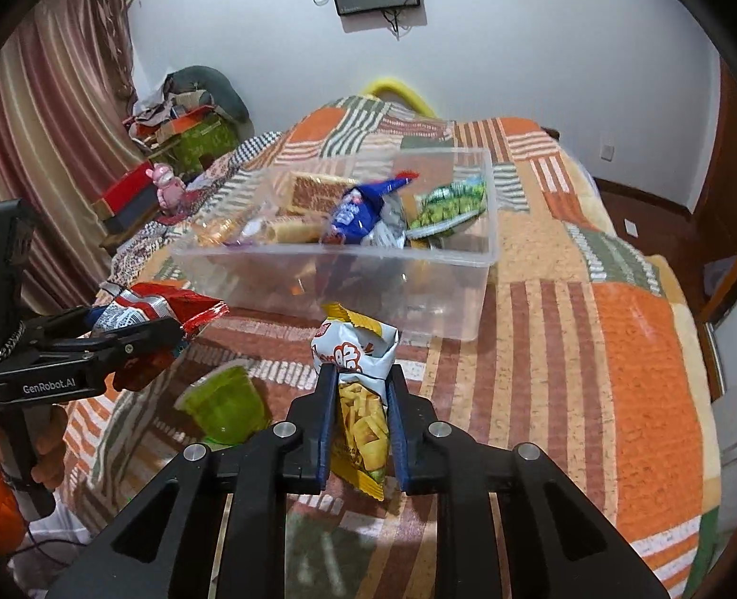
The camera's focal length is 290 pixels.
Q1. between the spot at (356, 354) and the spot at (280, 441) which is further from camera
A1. The spot at (356, 354)

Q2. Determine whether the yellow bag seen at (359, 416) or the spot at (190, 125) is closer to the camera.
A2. The yellow bag seen at (359, 416)

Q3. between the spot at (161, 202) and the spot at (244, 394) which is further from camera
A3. The spot at (161, 202)

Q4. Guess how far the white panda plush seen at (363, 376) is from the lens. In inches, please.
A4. I don't see any white panda plush in this image.

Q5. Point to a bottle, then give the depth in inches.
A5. No bottle in view, so I can't say.

